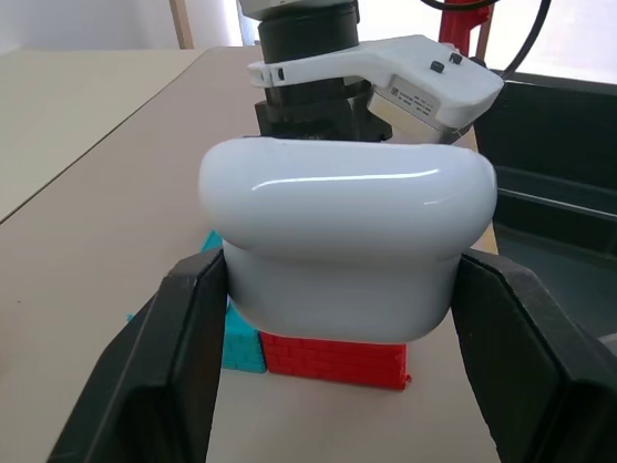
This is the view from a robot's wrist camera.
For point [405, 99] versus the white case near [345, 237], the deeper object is point [405, 99].
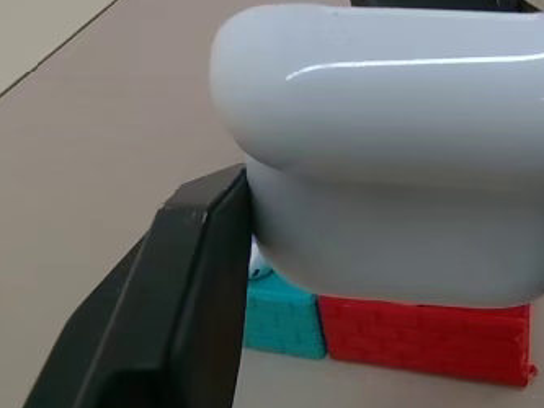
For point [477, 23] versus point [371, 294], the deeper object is point [371, 294].
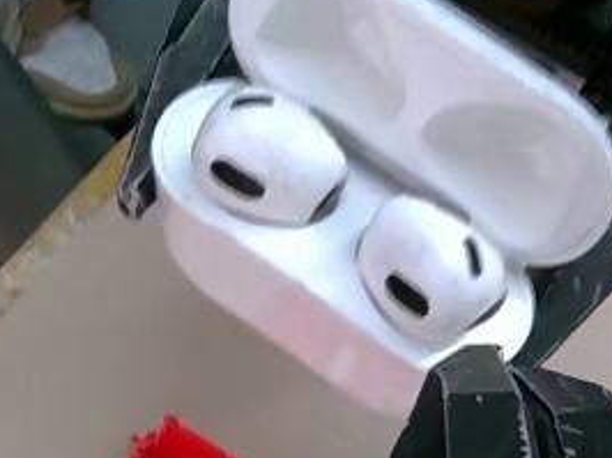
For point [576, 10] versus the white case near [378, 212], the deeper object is point [576, 10].
